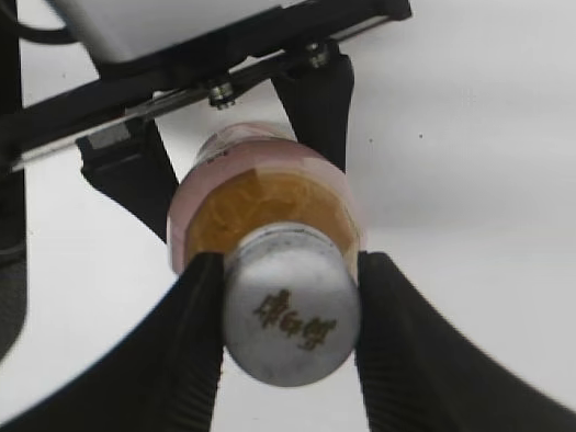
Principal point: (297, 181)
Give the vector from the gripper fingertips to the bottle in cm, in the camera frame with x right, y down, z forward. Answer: [-0.7, -2.1, 1.1]
